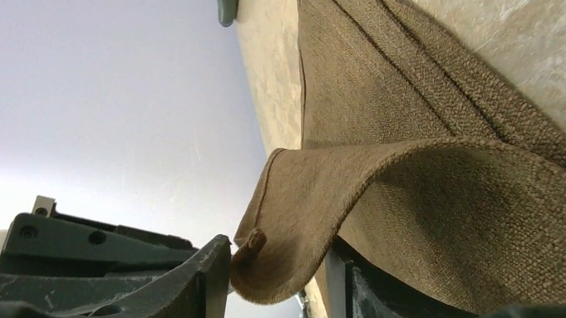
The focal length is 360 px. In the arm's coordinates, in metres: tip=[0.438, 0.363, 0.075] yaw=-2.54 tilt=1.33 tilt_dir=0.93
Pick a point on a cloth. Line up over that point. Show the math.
Cloth: pixel (436, 172)
Going straight down, the gripper lands at: (277, 242)
Error right in the image ≈ 0.001 m
Error up in the image ≈ 0.040 m
Image right, in the arm's axes = (cos(yaw), sin(yaw)) = (cos(-2.54), sin(-2.54)) = (-0.824, -0.566)
Image up, in the arm's axes = (-sin(yaw), cos(yaw)) = (0.566, -0.824)
Move = error right * image right + error up * image up = 0.001 * (-0.824, -0.566) + 0.040 * (0.566, -0.824) = (0.022, -0.034) m
Goal = tip + move = (0.438, 0.363) + (0.022, -0.034) = (0.460, 0.329) m
Length of the move = sqrt(0.022^2 + (-0.034)^2) = 0.040 m
Lined up already (within 0.02 m)? 0.040 >= 0.02, so no
